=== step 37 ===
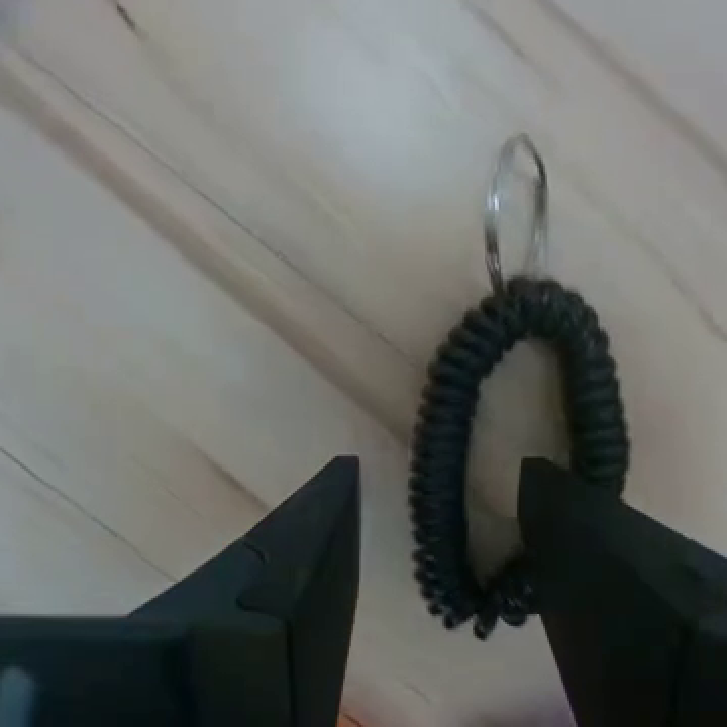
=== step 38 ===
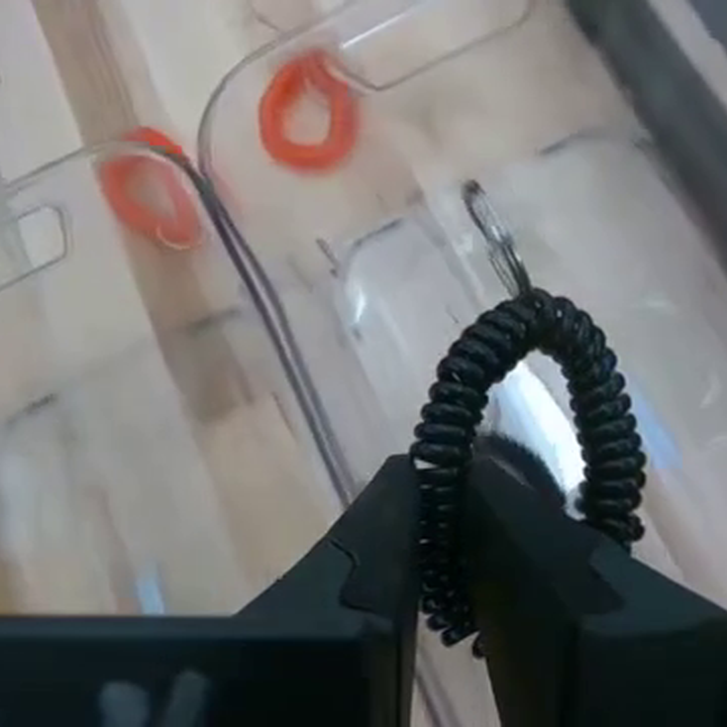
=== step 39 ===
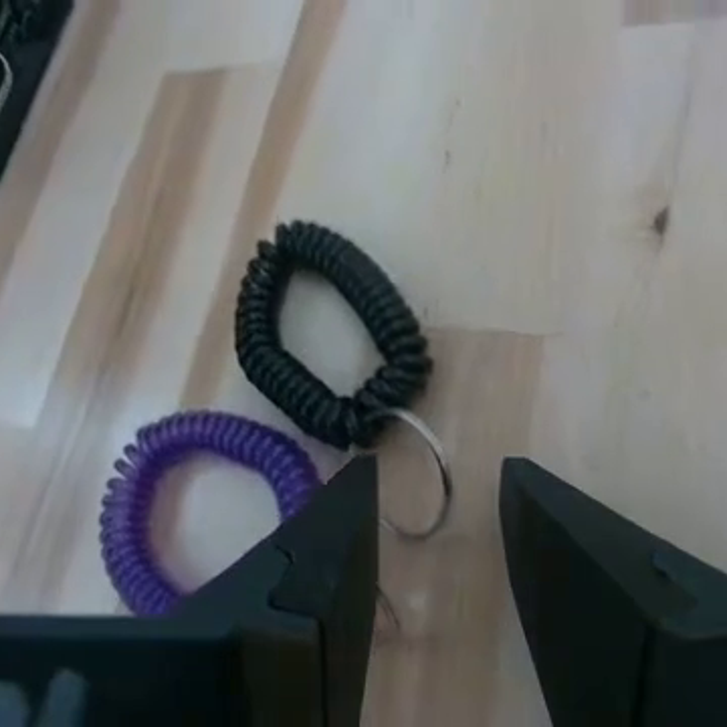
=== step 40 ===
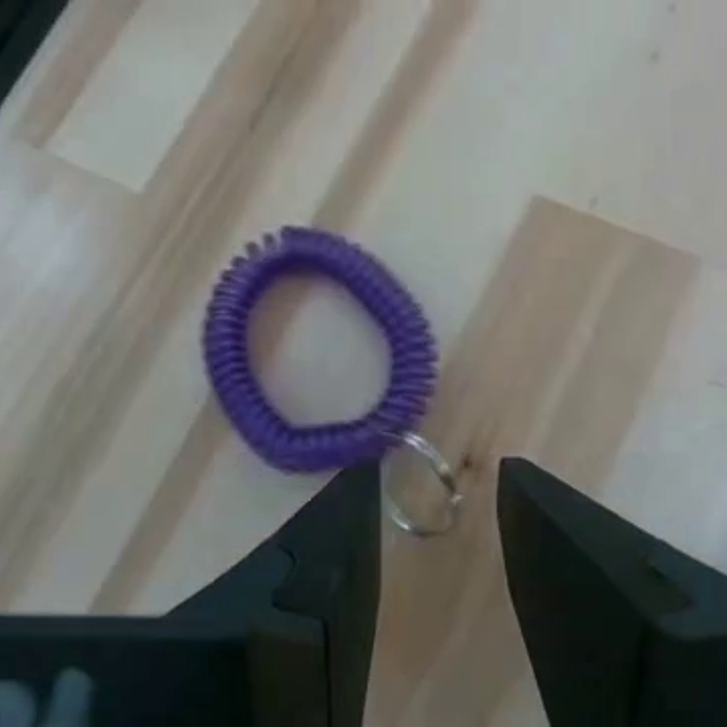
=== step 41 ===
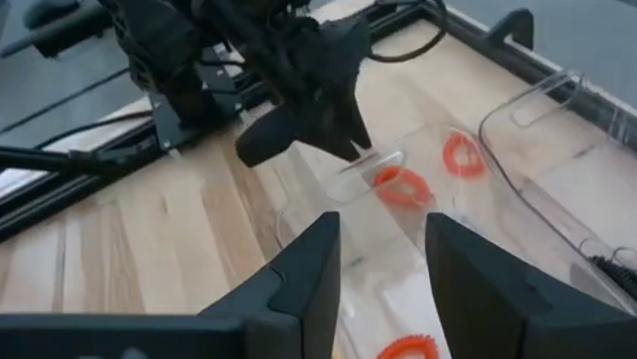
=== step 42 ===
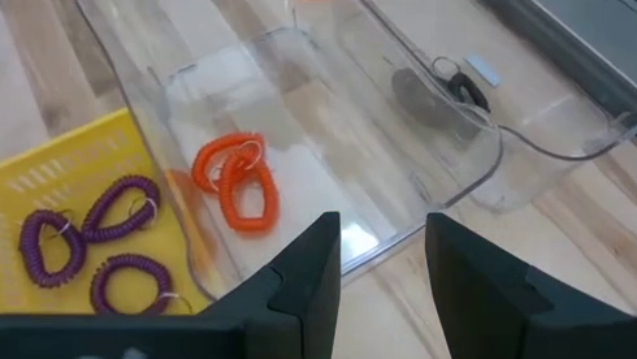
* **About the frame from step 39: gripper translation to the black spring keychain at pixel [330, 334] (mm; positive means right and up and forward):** -21, 12, 42
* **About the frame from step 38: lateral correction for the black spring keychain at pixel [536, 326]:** right
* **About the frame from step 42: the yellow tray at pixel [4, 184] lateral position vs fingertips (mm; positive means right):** -227
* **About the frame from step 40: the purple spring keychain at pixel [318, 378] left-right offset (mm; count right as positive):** -24
